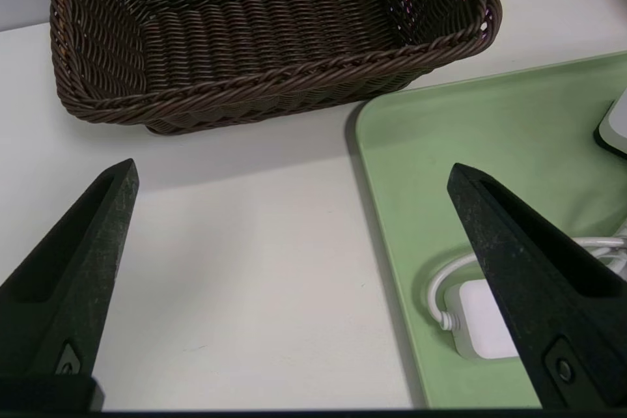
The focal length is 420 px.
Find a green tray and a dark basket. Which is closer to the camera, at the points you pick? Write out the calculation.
Green tray: at (508, 124), depth ≈ 34.2 cm
Dark basket: at (213, 38), depth ≈ 39.2 cm
Comparison: 34.2 < 39.2
Answer: green tray
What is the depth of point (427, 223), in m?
0.32
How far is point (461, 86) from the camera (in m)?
0.35
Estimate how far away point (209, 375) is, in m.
0.30
